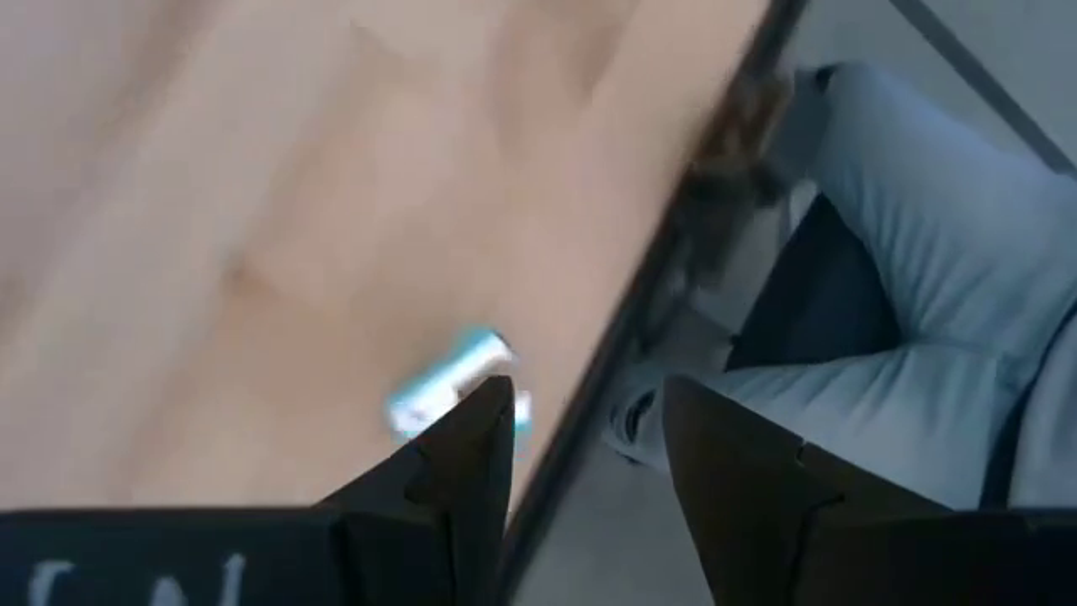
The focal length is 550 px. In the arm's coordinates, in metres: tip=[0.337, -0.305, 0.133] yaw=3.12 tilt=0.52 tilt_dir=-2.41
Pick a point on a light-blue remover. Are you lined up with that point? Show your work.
Light-blue remover: at (456, 379)
Where the gripper would land: (446, 351)
Error right in the image ≈ 0.003 m
Error up in the image ≈ -0.012 m
Image right, in the arm's axes = (cos(yaw), sin(yaw)) = (cos(3.12), sin(3.12)) = (-1.000, 0.022)
Image up, in the arm's axes = (-sin(yaw), cos(yaw)) = (-0.022, -1.000)
Move = error right · image right + error up · image up = 0.003 · (-1.000, 0.022) + (-0.012) · (-0.022, -1.000) = (-0.003, 0.012) m
Goal = tip + move = (0.337, -0.305) + (-0.003, 0.012) = (0.334, -0.293) m
Length of the move = √((-0.003)² + 0.012²) = 0.012 m
Lined up (within 0.02 m)? 0.012 < 0.02, so yes
